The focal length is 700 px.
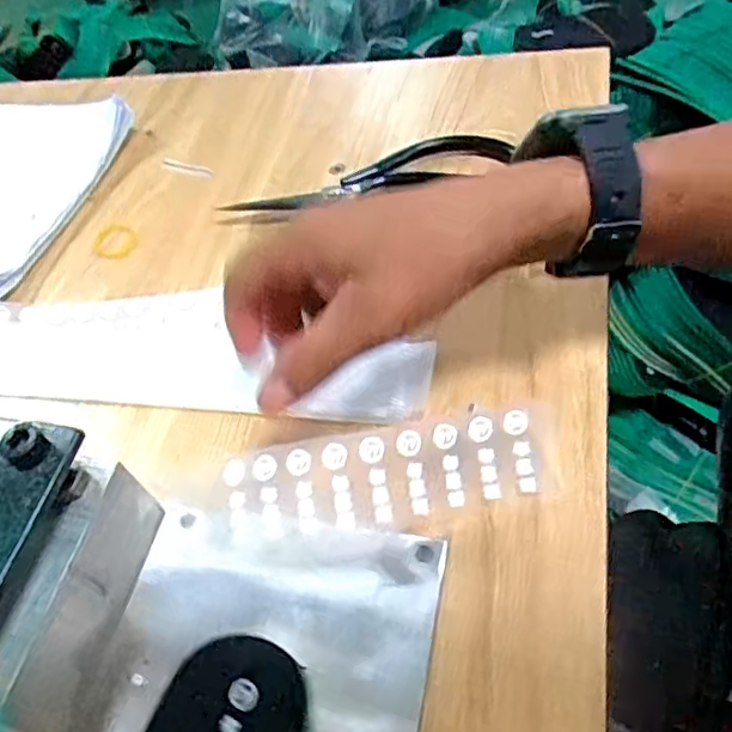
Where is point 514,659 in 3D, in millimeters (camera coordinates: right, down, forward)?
(57, 112, 268)

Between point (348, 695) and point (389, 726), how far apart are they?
0.065 ft

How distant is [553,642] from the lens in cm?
27.1

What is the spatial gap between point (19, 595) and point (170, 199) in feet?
1.13

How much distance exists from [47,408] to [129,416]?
5.3cm

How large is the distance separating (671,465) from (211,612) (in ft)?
2.54

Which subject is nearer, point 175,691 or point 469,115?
point 175,691

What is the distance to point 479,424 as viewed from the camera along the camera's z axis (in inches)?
12.01

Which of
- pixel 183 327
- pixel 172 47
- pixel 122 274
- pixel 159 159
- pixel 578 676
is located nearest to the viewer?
pixel 578 676

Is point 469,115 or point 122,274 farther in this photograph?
point 469,115

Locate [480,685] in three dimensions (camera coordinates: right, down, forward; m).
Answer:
(0.043, 0.120, 0.263)

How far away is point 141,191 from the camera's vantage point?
0.50m

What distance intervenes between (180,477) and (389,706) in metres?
0.15

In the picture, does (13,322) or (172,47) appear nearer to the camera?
(13,322)

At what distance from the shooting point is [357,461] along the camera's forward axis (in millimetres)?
301

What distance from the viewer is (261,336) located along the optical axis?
1.046ft

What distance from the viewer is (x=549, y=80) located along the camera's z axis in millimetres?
533

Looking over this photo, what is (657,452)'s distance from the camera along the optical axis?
91.8 cm

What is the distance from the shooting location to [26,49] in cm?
196.0

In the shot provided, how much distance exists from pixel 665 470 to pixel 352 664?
2.459 ft

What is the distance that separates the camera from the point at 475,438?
1.002ft

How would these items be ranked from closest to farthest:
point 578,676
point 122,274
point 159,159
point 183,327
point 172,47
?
point 578,676
point 183,327
point 122,274
point 159,159
point 172,47

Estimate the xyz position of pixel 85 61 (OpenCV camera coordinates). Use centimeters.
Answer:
(-77.4, -84.0, 193.8)
